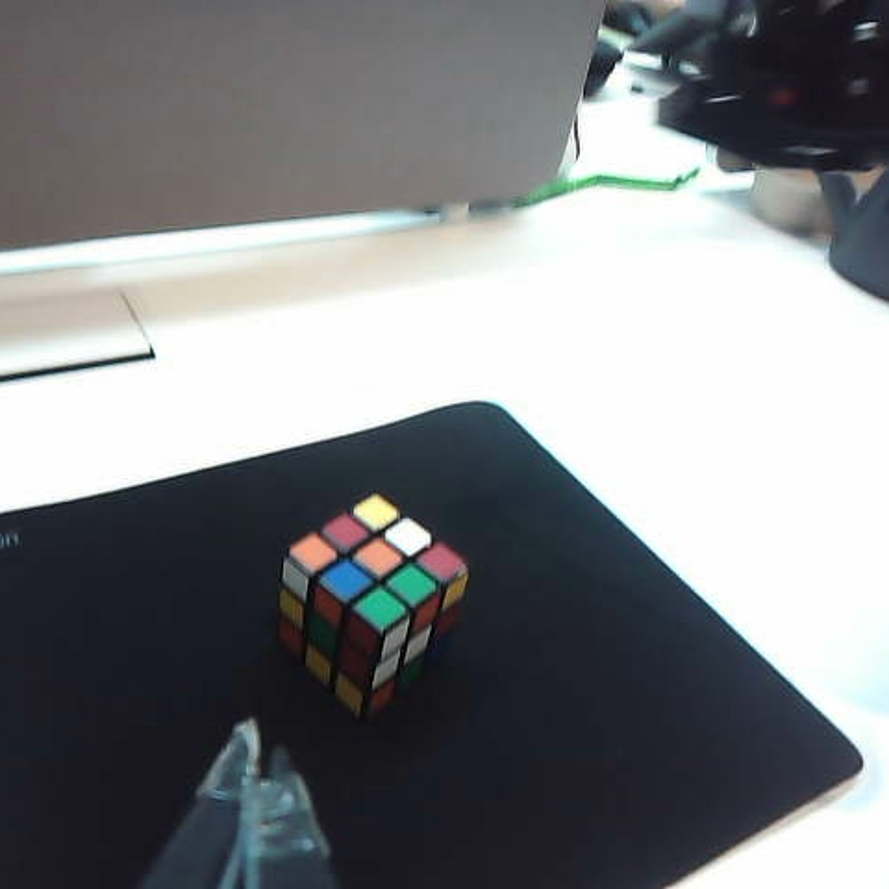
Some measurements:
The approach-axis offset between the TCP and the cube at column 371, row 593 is 7.9in.
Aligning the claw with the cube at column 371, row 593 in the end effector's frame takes 0.8in to the right and 5.3in down.
